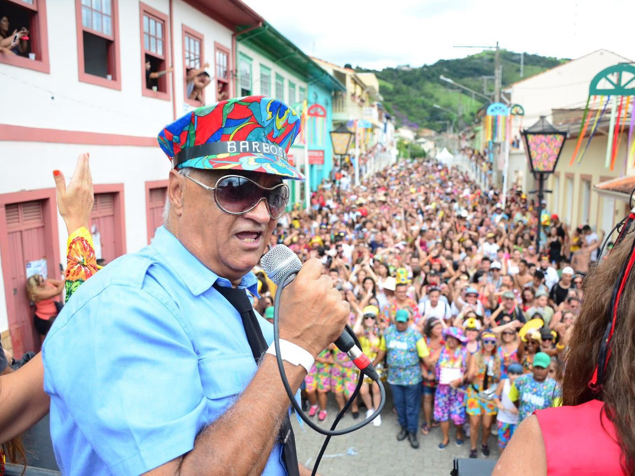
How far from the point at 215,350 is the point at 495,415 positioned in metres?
5.29

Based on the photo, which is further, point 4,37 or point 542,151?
point 542,151

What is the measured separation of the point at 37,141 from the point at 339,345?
6910 millimetres

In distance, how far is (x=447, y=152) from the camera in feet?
154

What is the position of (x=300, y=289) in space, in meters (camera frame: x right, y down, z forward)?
(-0.04, 0.13, 1.31)

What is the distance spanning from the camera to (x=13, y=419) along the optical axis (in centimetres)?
158

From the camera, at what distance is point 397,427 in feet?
20.8

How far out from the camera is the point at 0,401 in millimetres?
1539

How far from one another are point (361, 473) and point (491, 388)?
1.70 meters

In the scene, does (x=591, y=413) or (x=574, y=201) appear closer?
(x=591, y=413)

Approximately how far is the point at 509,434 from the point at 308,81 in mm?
20516

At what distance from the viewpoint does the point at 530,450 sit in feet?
4.16

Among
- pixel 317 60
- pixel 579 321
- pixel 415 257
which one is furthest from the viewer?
pixel 317 60

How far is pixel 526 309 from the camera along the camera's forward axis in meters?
7.48

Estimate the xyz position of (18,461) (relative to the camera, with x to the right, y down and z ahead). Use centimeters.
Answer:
(-116, 87, 199)

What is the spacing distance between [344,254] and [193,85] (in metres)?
5.09

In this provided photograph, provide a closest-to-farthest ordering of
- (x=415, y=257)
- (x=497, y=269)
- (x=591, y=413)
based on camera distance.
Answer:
(x=591, y=413)
(x=497, y=269)
(x=415, y=257)

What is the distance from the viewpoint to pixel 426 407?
6.26m

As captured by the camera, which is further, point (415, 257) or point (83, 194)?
point (415, 257)

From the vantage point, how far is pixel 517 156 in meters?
28.9

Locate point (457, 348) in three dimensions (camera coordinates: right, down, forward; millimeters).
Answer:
(1621, 1279, 5899)

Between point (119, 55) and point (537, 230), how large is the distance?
8.27 meters

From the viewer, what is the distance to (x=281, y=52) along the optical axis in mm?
17903
